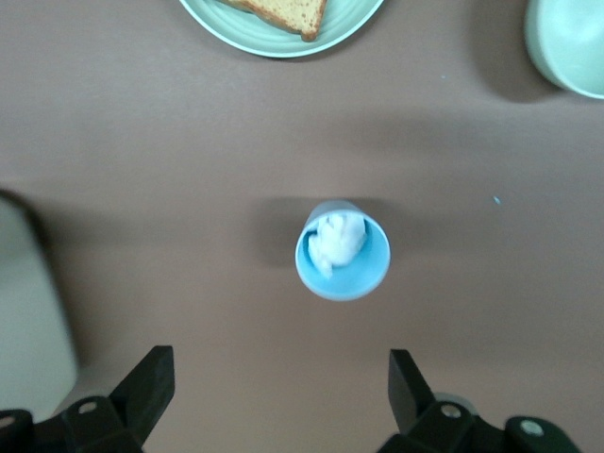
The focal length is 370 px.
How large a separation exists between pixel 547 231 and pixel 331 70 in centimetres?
27.5

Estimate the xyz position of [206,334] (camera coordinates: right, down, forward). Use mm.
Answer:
(-113, 119, 418)

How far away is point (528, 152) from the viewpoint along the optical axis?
0.351 meters

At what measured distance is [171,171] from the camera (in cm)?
35.8

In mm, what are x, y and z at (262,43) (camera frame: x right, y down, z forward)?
(-36, -159, 310)

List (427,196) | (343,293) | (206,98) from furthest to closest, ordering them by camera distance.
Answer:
(427,196)
(206,98)
(343,293)

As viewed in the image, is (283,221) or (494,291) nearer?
(283,221)

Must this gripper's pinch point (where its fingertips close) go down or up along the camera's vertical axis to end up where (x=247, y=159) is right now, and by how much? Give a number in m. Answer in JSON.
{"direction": "up", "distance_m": 0.131}

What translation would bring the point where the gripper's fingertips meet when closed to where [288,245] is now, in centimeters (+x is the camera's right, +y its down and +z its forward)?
(-0.7, -4.6, 21.9)

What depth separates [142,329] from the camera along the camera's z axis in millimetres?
416

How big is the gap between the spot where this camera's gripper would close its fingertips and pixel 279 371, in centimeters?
28.9

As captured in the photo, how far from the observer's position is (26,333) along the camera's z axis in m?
0.343

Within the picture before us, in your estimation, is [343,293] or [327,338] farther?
[327,338]

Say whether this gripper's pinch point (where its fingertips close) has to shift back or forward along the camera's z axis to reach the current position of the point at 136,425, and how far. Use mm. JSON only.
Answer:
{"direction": "back", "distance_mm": 47}

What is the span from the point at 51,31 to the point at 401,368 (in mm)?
389

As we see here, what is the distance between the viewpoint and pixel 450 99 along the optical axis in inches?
13.22

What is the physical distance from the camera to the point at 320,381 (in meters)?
0.438

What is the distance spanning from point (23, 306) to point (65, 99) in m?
0.197

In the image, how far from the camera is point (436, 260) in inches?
15.24

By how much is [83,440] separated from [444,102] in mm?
352

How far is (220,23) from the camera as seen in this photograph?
304 millimetres

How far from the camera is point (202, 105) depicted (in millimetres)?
338

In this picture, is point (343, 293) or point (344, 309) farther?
point (344, 309)

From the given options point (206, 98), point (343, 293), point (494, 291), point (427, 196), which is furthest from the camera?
point (494, 291)

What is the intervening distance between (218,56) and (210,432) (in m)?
0.439

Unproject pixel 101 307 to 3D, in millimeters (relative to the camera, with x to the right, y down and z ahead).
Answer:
(-228, 86, 406)

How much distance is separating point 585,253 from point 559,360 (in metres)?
0.136
